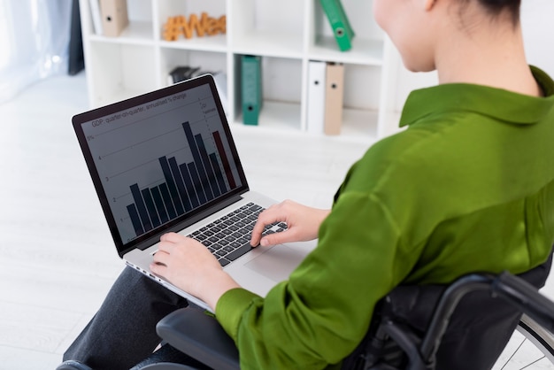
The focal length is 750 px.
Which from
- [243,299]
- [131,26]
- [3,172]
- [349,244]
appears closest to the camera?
[349,244]

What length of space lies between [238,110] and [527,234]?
2722 mm

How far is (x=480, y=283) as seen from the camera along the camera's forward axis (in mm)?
849

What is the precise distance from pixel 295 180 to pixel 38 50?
6.45 feet

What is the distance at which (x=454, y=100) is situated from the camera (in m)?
0.95

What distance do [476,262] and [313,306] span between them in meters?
0.22

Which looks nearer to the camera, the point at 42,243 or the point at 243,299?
the point at 243,299

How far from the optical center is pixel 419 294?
36.6 inches

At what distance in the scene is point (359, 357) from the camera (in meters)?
1.02

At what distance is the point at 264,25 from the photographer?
3.72 metres

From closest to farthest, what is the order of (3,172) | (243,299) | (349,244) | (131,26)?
(349,244) → (243,299) → (3,172) → (131,26)

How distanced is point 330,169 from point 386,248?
2.28 metres

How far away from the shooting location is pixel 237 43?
3441mm

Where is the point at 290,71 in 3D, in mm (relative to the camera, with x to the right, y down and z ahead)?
(69, -576, 3789)

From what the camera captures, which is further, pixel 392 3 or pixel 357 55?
pixel 357 55

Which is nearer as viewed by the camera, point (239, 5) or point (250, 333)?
point (250, 333)

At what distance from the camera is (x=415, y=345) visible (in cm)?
91

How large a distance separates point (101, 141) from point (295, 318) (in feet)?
1.88

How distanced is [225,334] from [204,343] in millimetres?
42

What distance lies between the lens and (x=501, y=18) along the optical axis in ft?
3.10

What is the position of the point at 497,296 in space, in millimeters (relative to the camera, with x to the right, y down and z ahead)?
(277, 140, 937)

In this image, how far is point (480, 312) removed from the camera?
37.9 inches

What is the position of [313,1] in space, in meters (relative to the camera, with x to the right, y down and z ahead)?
(0.16, -0.81, 3.30)
